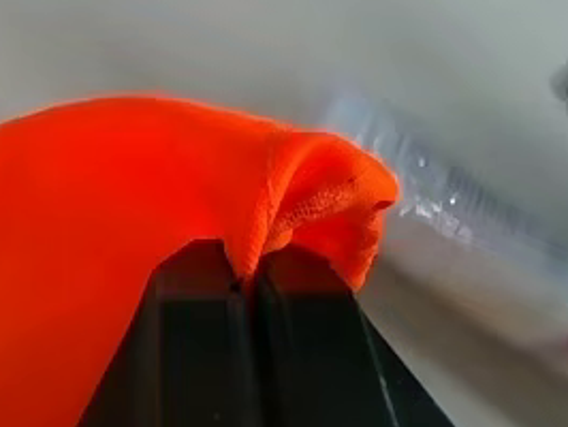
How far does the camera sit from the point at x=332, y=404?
0.066 m.
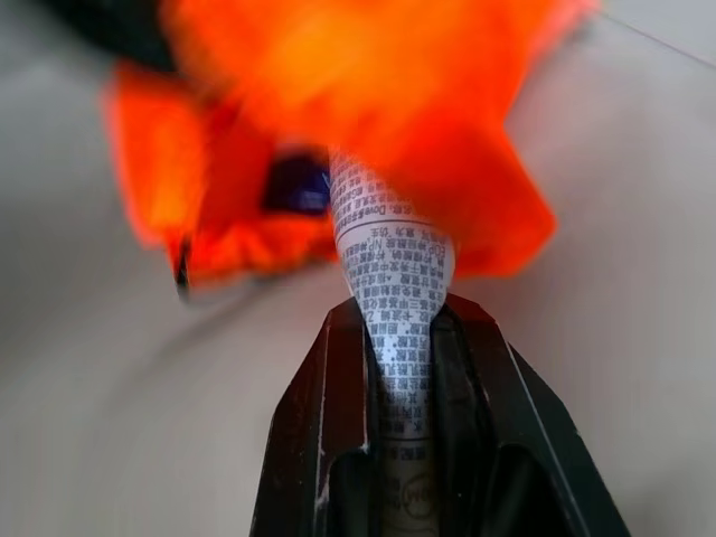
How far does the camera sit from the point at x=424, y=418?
0.068 m.
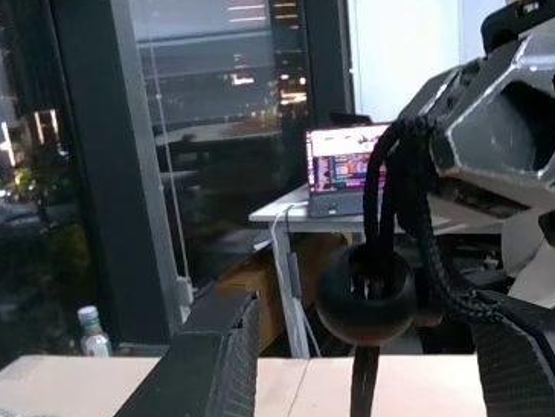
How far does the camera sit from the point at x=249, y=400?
0.089 m.
